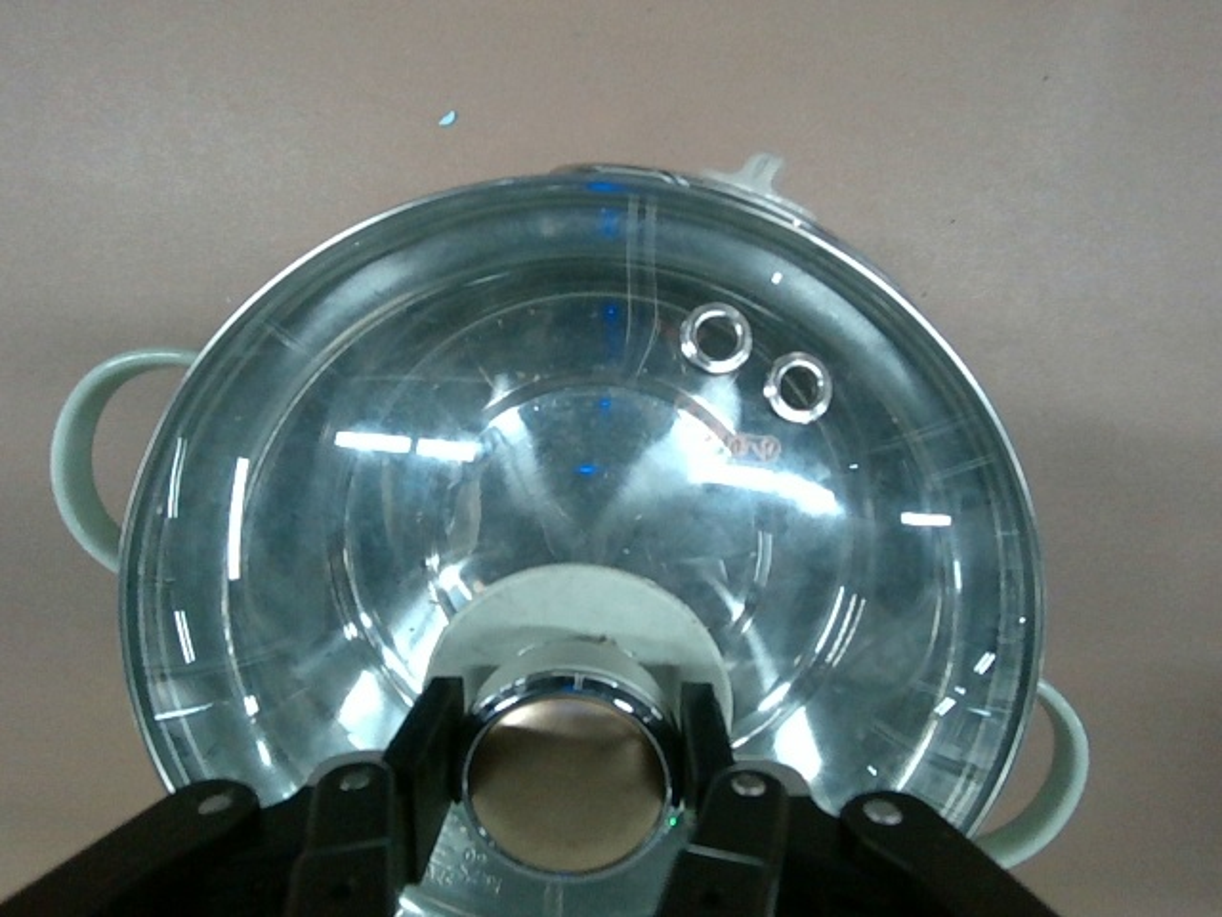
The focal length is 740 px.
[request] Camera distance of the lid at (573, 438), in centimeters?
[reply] 21 cm
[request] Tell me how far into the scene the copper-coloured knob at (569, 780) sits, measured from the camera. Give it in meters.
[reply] 0.14 m
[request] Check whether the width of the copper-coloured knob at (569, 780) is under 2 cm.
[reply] No
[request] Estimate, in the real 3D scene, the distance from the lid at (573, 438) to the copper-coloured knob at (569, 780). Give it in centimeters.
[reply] 10 cm
